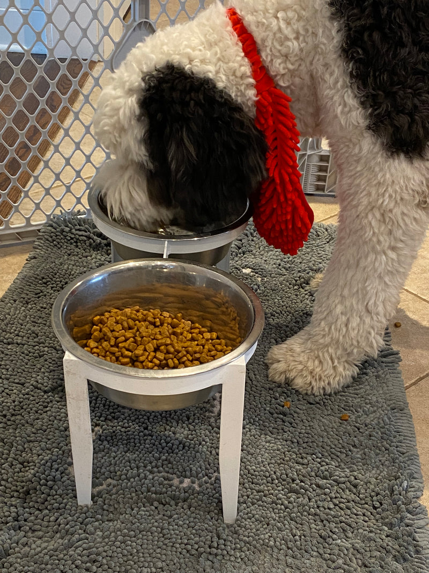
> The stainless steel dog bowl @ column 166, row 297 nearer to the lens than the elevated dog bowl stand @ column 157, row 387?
no
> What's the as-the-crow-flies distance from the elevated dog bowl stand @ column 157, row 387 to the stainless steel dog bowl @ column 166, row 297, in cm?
roughly 19.7 centimeters
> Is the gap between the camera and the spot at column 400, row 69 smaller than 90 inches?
yes
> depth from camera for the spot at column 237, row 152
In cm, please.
roughly 102.4 centimeters
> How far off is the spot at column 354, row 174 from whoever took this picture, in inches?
roughly 41.9 inches
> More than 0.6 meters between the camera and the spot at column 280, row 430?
yes
